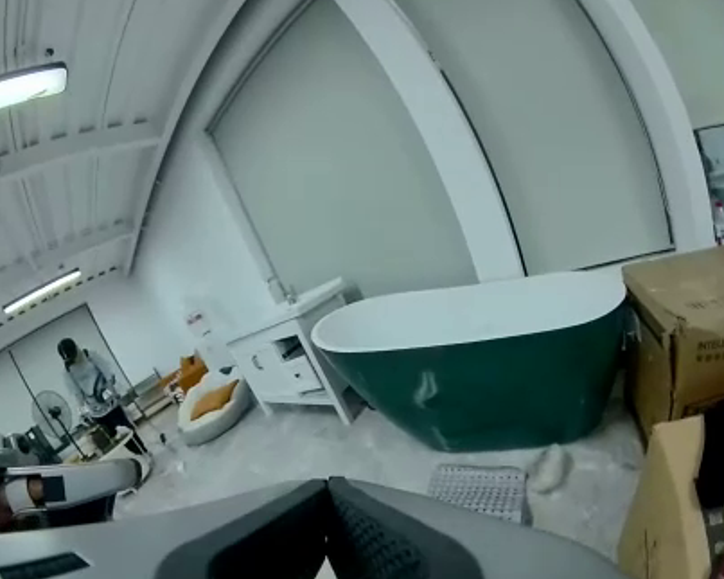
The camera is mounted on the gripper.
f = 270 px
farther from camera: the mat seen at column 487, row 489 than the spot at pixel column 212, row 290? Yes or no? Answer: no
Which object, the spot at pixel column 229, row 285 or the spot at pixel column 336, row 220, has more distance to the camera? Answer: spot at pixel column 229, row 285
I need to know: is the spot at pixel column 150, row 398 nearer the camera than the spot at pixel column 103, row 437 is? Yes or no? Answer: no
